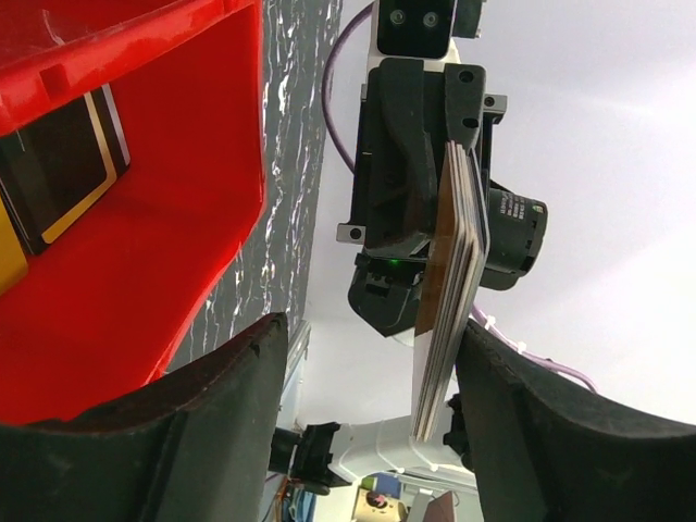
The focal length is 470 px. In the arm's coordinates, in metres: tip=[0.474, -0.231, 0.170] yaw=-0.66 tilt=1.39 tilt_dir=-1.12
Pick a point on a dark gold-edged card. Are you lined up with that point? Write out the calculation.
Dark gold-edged card: pixel (59, 162)
Spot straight below the gripper: (367, 321)
Gap right in the image ≈ 0.045 m (measured in the arm's xy plane; from this camera angle, the point appears left of the landing spot)
Gap up in the image ≈ -0.035 m (measured in the arm's xy plane; from this camera angle, the point appears above the landing spot)
Image right, in the arm's axes = (cos(yaw), sin(yaw)) = (cos(-0.66), sin(-0.66)) = (0.790, -0.613)
Image up, in the arm's axes = (-sin(yaw), cos(yaw)) = (0.613, 0.790)
Move = gap right * image right + gap up * image up = 0.045 * (0.790, -0.613) + (-0.035) * (0.613, 0.790) = (0.014, -0.055) m
New position = tip + move = (0.474, -0.231) + (0.014, -0.055) = (0.488, -0.286) m
Length of the move = sqrt(0.014^2 + (-0.055)^2) = 0.057 m
Lined up (within 0.02 m)? 0.057 >= 0.02, so no
